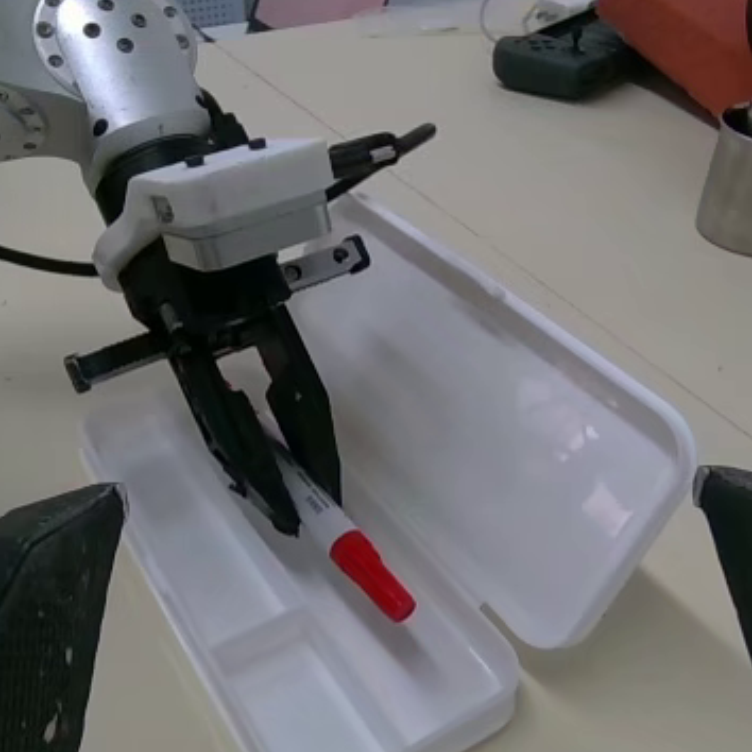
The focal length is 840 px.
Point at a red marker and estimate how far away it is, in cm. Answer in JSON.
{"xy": [328, 525], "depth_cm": 27.6}
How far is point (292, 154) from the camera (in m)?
0.22
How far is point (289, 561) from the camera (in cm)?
30.4
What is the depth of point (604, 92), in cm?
69.1
